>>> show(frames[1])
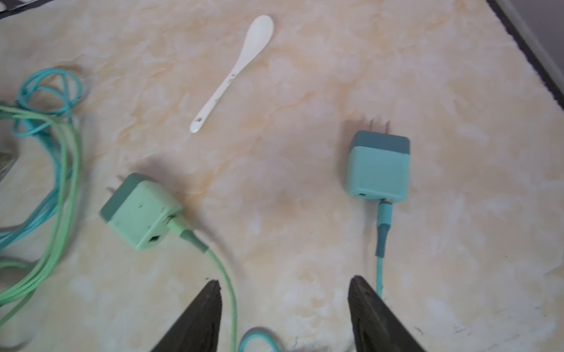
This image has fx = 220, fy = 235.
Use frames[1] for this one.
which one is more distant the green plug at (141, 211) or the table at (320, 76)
The table
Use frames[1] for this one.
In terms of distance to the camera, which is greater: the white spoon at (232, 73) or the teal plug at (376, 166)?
The white spoon
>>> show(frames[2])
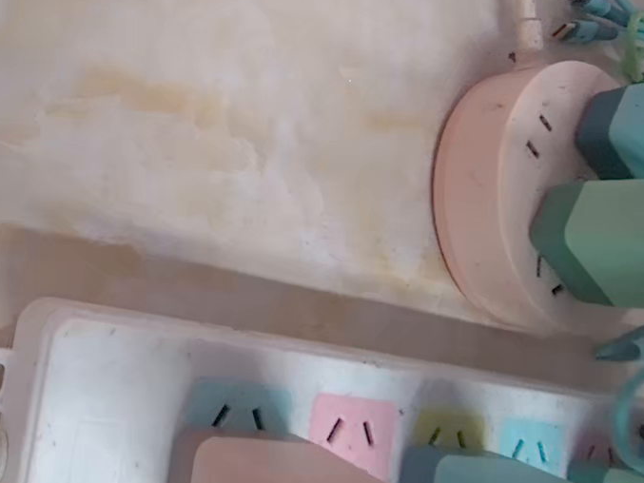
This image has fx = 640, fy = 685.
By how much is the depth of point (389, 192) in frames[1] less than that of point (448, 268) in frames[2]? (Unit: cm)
13cm
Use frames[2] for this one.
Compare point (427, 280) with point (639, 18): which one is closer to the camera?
Point (427, 280)
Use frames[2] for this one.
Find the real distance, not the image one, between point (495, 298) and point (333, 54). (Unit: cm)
11cm
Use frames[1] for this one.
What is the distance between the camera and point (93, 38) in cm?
24cm
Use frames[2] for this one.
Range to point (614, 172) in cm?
29cm
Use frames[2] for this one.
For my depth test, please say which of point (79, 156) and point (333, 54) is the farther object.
Point (333, 54)
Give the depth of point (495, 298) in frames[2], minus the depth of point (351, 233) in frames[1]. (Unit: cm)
10cm
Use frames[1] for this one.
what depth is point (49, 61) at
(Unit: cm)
24cm
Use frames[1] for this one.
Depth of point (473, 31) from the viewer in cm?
20cm
